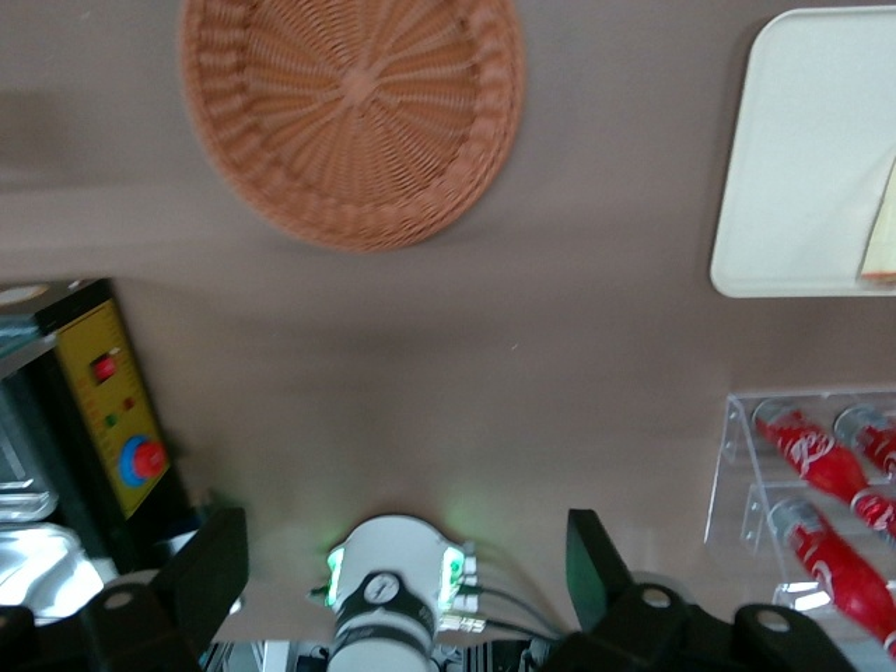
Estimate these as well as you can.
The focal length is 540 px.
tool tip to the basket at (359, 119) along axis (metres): 0.39
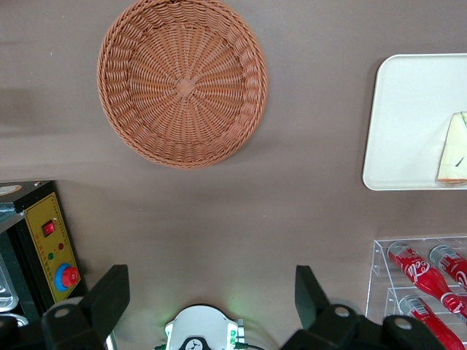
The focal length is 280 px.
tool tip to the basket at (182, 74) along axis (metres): 0.39
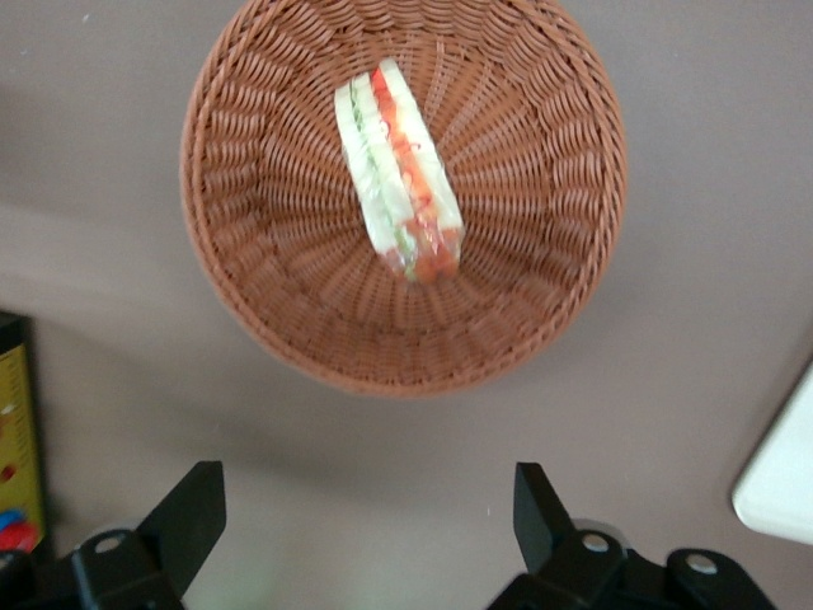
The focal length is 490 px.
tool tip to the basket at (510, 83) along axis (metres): 0.20
